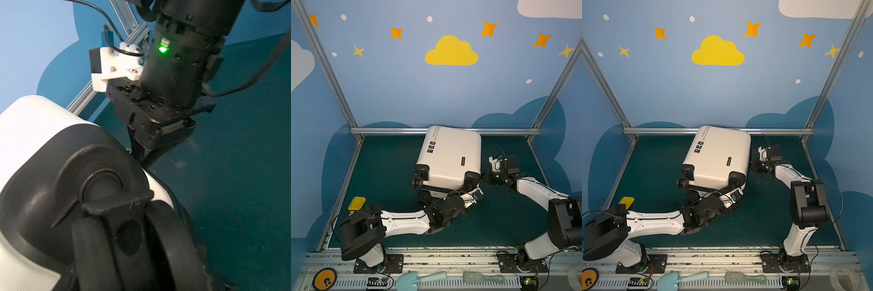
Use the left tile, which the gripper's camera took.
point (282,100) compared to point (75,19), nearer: point (282,100)
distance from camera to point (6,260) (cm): 9.9
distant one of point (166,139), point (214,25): point (166,139)
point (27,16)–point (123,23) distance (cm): 25.9
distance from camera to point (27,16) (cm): 46.9
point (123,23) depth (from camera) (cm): 59.5
